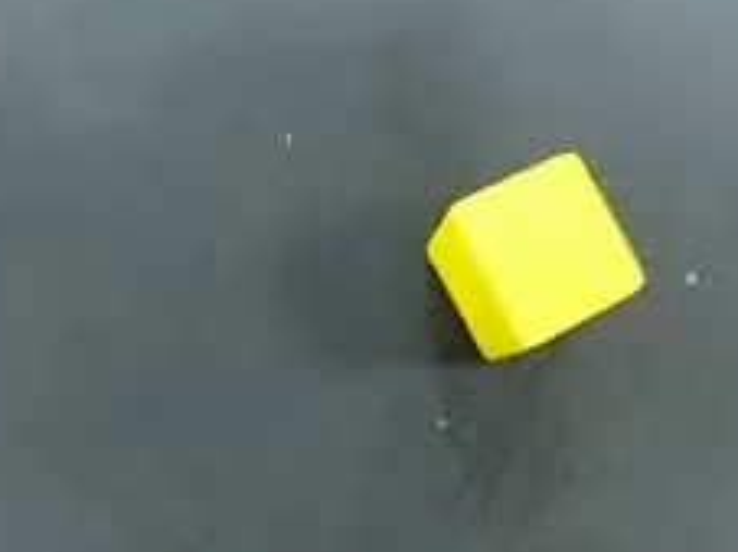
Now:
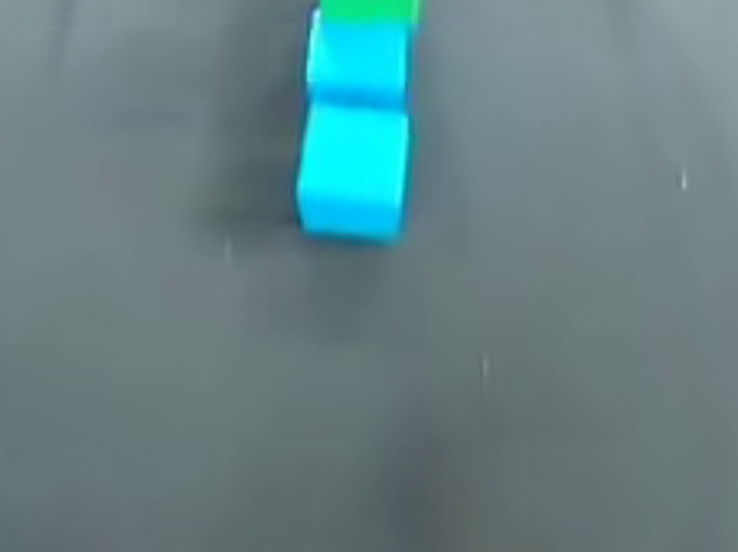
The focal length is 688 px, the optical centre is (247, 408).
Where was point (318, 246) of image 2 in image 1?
out of view
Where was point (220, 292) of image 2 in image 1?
out of view
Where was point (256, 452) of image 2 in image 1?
[232, 15]
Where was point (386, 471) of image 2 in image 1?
[389, 48]
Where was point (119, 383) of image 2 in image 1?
out of view
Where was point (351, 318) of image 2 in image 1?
out of view
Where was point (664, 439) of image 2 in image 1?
[715, 95]
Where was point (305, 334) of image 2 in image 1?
out of view
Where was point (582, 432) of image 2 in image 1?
[623, 59]
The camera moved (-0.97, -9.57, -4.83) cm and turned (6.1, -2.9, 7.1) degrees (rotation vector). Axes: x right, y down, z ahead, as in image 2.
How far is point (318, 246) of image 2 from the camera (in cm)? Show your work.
Match in image 1: out of view, so can't triangulate
Depth: about 21.6 cm
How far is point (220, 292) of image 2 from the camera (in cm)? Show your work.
Match in image 1: out of view, so can't triangulate
Depth: about 21.9 cm
